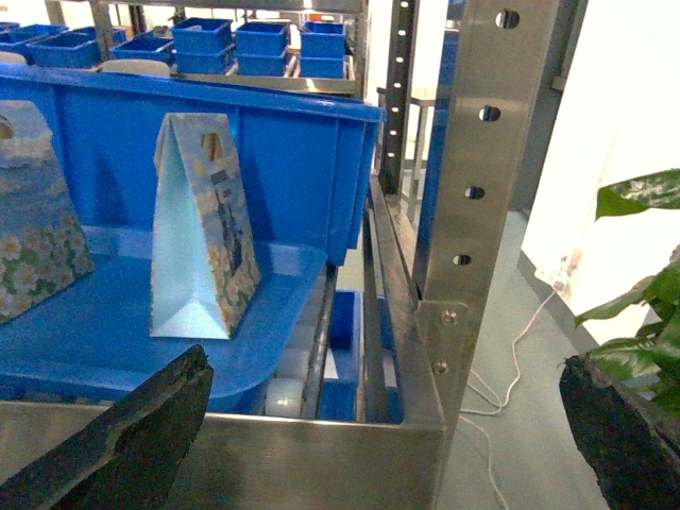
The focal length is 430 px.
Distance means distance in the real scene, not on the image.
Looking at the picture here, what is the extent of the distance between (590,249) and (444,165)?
5.057 ft

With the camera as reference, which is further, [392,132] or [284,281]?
[392,132]

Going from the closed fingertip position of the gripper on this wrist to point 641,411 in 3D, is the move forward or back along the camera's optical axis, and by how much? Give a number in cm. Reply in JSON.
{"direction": "back", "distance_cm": 2.3}

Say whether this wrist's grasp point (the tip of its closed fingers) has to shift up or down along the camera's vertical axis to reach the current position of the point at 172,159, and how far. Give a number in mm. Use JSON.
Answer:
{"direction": "up", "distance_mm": 86}

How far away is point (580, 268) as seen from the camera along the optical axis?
1618mm

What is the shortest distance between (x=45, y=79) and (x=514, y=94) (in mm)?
427

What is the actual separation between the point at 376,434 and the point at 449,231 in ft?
0.468

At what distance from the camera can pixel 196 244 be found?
0.934 ft

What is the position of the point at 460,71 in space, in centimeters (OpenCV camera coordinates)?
(6.2, -10.6, 23.7)

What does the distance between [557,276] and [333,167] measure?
5.324 feet

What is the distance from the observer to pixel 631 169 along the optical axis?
1347 millimetres

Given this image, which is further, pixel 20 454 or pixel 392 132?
pixel 392 132

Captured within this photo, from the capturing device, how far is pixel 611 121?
56.83 inches

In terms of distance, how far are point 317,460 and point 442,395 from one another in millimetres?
180

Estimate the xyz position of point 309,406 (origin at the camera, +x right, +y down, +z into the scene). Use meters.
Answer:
(-0.024, 0.089, 0.262)

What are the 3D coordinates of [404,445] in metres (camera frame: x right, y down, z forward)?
(0.026, 0.086, 0.199)

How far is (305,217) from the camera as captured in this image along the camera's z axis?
447mm

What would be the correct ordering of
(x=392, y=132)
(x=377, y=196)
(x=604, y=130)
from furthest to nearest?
(x=604, y=130) > (x=392, y=132) > (x=377, y=196)

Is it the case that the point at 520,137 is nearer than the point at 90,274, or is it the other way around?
the point at 520,137

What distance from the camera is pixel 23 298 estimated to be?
327 mm

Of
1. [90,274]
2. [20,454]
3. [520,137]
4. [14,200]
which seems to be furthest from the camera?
[90,274]

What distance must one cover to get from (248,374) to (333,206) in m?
0.238

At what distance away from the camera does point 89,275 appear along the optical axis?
0.398m

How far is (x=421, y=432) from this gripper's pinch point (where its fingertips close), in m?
0.115

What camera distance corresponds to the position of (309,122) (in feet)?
1.348

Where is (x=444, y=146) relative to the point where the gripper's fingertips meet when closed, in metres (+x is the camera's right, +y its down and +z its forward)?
(0.048, -0.093, 0.156)

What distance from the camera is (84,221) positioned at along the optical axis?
468mm
